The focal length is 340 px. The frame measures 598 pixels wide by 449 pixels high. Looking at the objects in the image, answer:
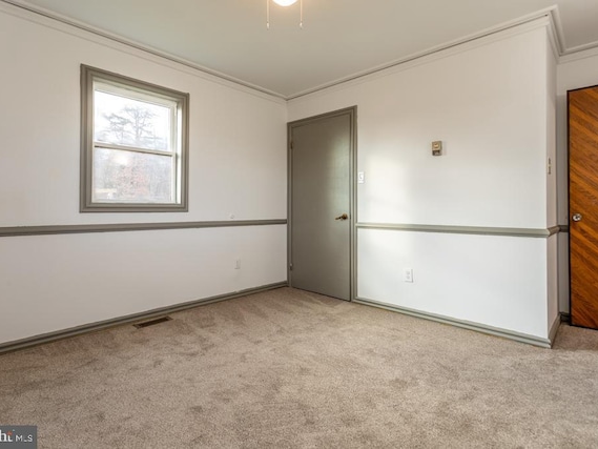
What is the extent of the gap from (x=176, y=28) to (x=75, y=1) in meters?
0.68

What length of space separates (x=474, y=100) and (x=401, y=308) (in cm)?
198

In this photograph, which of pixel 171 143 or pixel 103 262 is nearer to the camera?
pixel 103 262

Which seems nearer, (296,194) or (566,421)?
(566,421)

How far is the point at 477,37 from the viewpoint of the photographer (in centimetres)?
280

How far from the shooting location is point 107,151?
9.70ft

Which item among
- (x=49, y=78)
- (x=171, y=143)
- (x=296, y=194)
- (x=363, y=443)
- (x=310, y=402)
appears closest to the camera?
(x=363, y=443)

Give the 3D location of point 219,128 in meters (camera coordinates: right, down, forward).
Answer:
(-0.87, -1.05, 3.72)

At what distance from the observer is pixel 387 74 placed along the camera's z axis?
3437 millimetres

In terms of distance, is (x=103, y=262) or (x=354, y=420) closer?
(x=354, y=420)

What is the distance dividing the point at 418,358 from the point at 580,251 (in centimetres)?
185

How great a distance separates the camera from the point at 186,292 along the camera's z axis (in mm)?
3470

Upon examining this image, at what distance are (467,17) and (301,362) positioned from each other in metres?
2.81

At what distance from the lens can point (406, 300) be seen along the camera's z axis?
3.31 m

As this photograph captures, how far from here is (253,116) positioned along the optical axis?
13.4ft

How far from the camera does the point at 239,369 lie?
2.16 m

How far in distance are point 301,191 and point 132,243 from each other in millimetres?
2037

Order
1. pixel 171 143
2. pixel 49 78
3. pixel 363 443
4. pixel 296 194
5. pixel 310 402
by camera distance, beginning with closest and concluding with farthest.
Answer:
pixel 363 443, pixel 310 402, pixel 49 78, pixel 171 143, pixel 296 194

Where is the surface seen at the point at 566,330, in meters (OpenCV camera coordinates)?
(2.27, 0.90, 2.87)

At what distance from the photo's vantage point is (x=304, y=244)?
14.0ft

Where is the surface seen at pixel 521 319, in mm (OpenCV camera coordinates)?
(1723, 731, 2617)

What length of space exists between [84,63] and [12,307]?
194cm

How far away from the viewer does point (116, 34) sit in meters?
2.84
